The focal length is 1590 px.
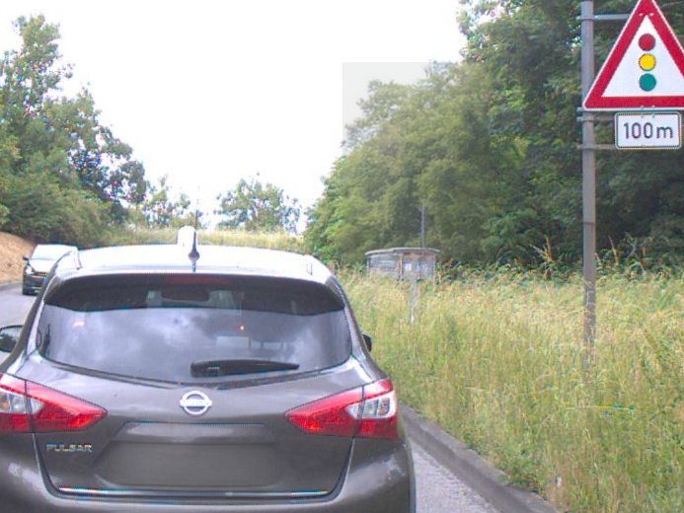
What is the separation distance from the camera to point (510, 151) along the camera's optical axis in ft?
116

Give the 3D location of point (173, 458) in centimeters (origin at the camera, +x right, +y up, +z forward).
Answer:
(-61, -69, 570)

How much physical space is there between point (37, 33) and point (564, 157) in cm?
4506

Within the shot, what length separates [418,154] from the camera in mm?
22395

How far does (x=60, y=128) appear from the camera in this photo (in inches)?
3061

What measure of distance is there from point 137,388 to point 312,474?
71cm

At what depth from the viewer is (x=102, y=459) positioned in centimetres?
580

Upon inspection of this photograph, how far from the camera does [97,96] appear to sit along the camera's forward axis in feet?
254

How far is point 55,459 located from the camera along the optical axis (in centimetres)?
580

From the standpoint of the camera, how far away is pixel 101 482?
5724 mm

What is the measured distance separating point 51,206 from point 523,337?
61.8 metres

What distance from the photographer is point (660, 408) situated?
8401mm

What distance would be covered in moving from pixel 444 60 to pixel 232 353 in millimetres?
43060

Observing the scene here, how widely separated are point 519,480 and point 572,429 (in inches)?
30.7

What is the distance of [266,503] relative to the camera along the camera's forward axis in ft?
19.0

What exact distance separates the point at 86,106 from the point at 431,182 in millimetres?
56974

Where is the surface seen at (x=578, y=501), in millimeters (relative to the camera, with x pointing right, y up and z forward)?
(1286, -1273, 8810)

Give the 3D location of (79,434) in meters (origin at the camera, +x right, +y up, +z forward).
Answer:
(-0.96, -0.62, 5.75)
